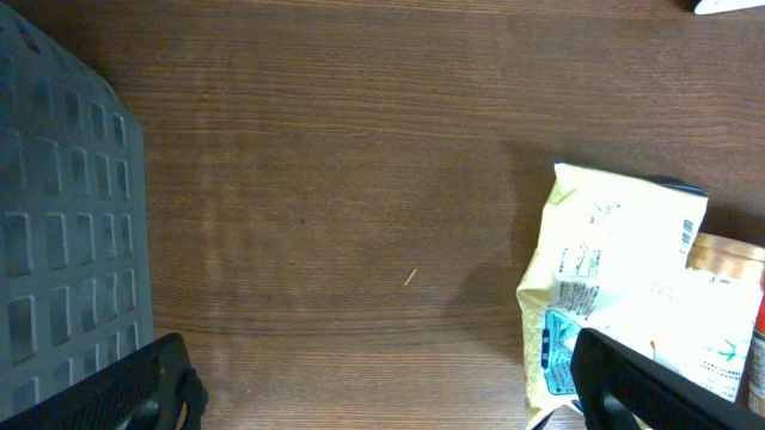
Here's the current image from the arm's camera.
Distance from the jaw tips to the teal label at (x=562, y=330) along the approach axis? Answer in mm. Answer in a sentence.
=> The gripper's remaining advance to be level with the teal label at (x=562, y=330) is 137 millimetres.
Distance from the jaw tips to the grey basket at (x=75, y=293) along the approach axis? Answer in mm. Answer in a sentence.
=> The gripper's remaining advance to be level with the grey basket at (x=75, y=293) is 104 millimetres.
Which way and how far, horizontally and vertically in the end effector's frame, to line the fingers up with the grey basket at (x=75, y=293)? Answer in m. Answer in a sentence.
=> The alignment correction needed for the grey basket at (x=75, y=293) in the gripper's own frame is 0.174 metres left and 0.062 metres down.
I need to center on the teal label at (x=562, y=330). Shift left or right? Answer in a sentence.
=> The side of the gripper that the teal label at (x=562, y=330) is on is the right.
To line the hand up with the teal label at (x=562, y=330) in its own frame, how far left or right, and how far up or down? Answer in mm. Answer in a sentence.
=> In gripper coordinates, pointing the fingers straight at the teal label at (x=562, y=330) calls for a shift of 125 millimetres right and 119 millimetres down.
